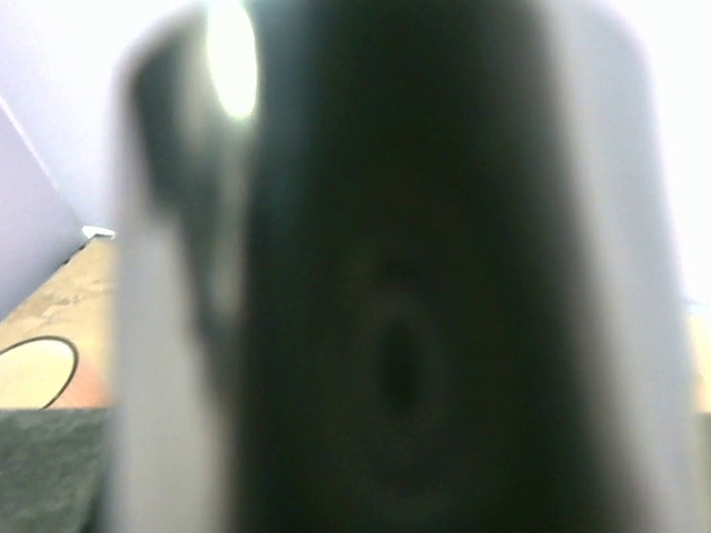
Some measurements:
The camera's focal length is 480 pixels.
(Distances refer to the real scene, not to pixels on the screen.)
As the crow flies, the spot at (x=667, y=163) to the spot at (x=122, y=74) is 525 millimetres.
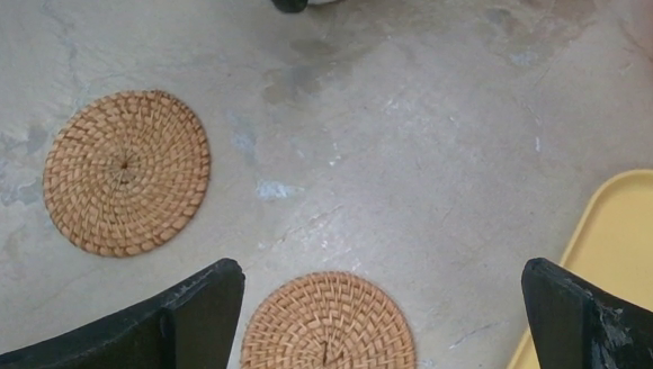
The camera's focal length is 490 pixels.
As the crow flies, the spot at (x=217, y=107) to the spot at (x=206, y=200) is 61 millimetres.
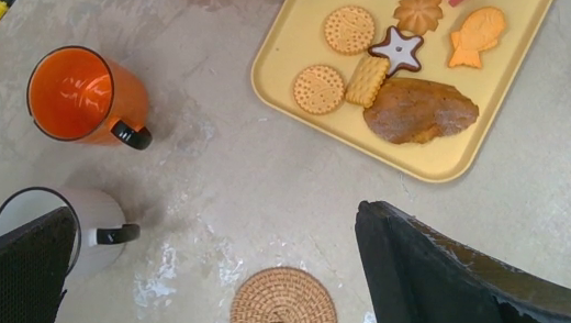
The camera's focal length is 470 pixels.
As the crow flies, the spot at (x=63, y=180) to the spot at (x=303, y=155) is 261 millimetres.
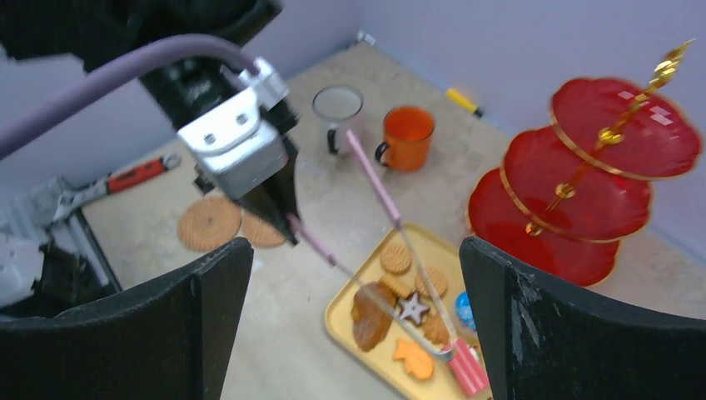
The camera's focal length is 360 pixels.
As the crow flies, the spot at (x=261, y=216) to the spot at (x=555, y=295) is 254 millimetres.
